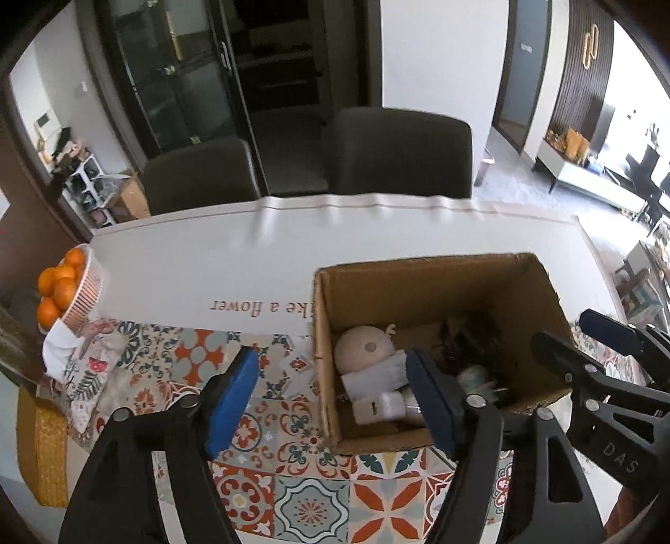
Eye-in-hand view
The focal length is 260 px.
Prompt: What distance is pixel (466, 328) from the camera at? [cm] Number only.
Response: 29.0

Prompt: Any idea how far pixel (217, 220) is from pixel (444, 406)? [cm] Number only.
Response: 54.3

Prompt: Judging by depth only, is pixel (175, 176) nearer to the viewer than the open cardboard box at (418, 276)? Write 1 for yes and 0 for no.
Response: 0

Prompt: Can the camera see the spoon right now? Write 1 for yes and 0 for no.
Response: 0

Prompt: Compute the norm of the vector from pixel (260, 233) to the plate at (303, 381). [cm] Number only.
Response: Not in the image

Prompt: With the round beige toy at (364, 347) as zero, what's the depth of pixel (163, 360)? [cm] Number only.
Response: 5.2

